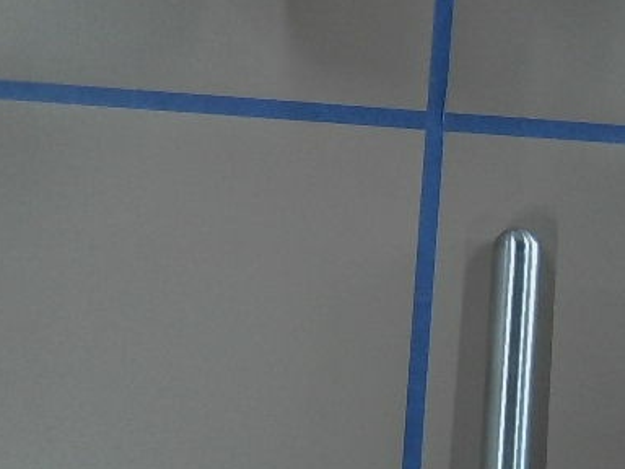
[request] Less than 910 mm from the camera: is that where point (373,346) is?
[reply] Yes
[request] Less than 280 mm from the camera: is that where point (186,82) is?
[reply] No
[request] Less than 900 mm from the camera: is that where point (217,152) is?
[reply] Yes
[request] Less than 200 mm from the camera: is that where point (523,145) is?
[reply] No
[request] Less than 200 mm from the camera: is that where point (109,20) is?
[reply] No
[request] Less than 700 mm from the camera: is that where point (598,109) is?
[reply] Yes
